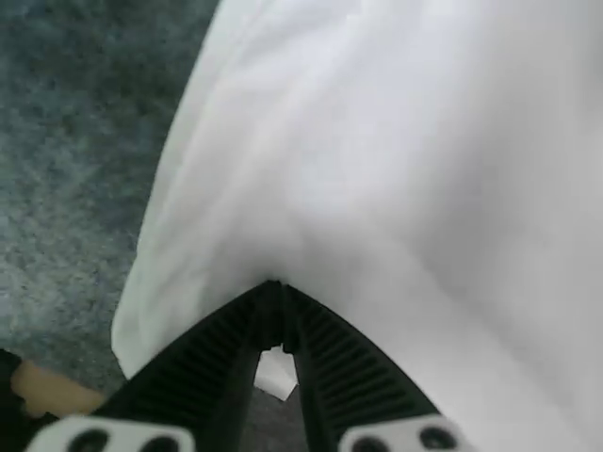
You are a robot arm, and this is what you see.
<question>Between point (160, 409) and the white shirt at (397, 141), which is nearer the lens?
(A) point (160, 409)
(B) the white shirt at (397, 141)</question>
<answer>A</answer>
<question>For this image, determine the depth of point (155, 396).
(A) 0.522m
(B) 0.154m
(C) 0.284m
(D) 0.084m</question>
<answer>D</answer>
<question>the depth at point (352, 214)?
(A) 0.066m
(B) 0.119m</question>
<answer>B</answer>
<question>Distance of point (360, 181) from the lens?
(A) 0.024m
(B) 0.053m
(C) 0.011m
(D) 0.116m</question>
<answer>D</answer>
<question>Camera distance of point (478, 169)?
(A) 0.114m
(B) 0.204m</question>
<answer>A</answer>
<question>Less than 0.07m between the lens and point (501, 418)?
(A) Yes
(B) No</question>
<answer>B</answer>
